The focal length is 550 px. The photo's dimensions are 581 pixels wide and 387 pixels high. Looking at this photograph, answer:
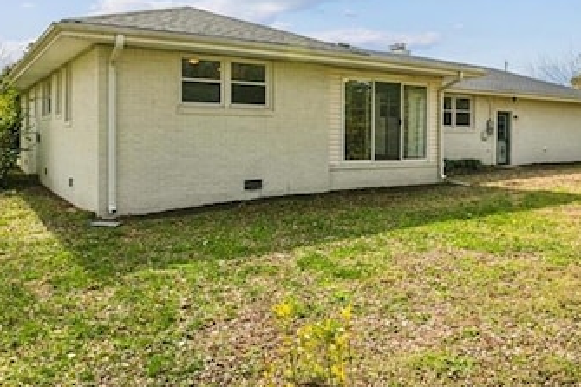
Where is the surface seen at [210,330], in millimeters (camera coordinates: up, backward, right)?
(-971, -4163, -554)

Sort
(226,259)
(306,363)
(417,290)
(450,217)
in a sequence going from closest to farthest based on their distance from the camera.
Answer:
(306,363)
(417,290)
(226,259)
(450,217)

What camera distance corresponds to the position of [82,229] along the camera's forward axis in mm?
7600

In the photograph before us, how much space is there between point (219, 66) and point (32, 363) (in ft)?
19.5

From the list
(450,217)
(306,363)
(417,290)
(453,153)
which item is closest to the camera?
(306,363)

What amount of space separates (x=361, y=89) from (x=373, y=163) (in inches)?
59.6

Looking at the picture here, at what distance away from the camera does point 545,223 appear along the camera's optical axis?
7369mm

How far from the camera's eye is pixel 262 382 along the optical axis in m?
3.37

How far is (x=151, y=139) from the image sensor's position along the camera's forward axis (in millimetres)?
8419

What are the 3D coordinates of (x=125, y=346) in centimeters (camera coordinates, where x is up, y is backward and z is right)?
(-101, -397, -109)

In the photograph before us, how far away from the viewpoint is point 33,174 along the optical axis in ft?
49.1

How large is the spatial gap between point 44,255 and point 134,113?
2.61m

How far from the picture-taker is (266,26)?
36.8 feet

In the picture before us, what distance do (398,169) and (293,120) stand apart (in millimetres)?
2769

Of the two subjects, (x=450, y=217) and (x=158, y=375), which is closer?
(x=158, y=375)

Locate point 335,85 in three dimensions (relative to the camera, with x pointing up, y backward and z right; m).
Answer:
(2.04, -10.14, 0.87)

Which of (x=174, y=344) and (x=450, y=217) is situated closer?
(x=174, y=344)

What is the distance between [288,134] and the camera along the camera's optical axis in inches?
381

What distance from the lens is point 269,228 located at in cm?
741

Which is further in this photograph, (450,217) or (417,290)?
(450,217)

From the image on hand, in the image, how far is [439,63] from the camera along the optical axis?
10.8 metres

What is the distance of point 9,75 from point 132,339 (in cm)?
1223

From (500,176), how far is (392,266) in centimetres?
930
